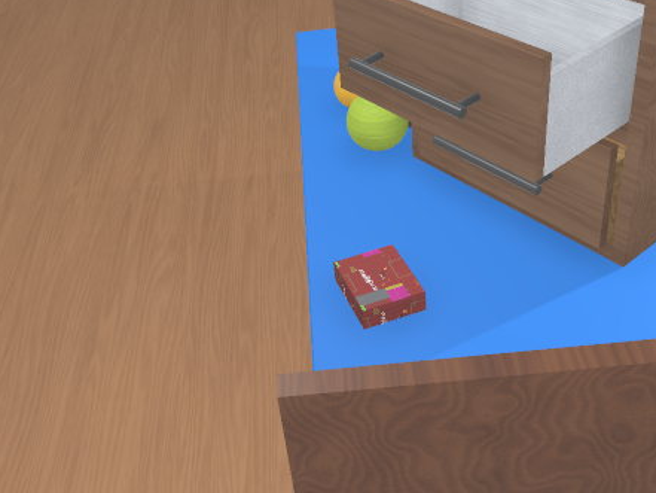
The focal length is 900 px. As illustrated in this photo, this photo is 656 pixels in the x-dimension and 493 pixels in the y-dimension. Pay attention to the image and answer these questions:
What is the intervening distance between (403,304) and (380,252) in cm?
7.7

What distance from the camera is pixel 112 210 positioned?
2.265 meters

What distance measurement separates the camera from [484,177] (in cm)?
104.9

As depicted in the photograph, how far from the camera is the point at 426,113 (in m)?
0.888

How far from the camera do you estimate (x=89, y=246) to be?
2.158m

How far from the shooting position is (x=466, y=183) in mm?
1100

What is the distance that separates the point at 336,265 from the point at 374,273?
4.2cm

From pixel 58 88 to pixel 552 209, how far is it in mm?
2171

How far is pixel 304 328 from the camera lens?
1.877 meters

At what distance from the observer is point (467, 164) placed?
106.1 centimetres

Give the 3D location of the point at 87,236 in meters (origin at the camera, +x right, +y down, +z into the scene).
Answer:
(-0.590, -0.025, 2.192)

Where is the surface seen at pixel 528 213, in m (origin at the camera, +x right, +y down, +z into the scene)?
(0.229, -0.038, 1.037)

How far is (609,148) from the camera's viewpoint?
2.895 feet
